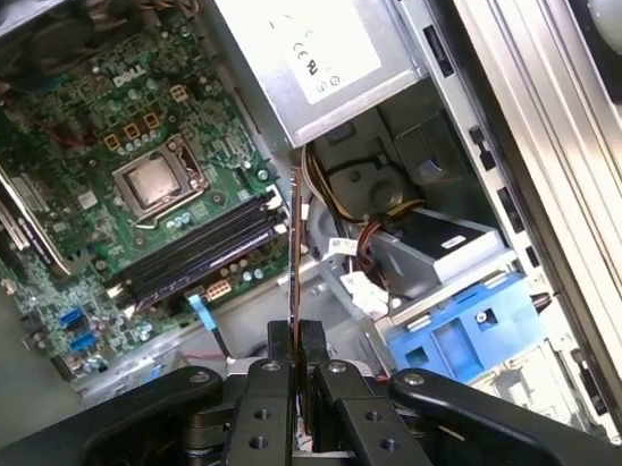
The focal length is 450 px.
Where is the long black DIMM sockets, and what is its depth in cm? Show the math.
Location: (200, 254)
Edge pixels: (127, 293), (274, 211)
Apparent span = √((274 − 127)² + (293 − 211)²) = 168 px
Actual span ≈ 14.0 cm
Depth = focal length × actual span / apparent span = 450 × 14.0 / 168 = 37.5 cm
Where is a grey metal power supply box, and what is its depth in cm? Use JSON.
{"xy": [321, 40], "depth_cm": 22.8}
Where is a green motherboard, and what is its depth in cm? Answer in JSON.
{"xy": [89, 135], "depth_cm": 36.3}
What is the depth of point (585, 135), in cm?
39.3
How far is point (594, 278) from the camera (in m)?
0.414
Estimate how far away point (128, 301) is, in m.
0.369
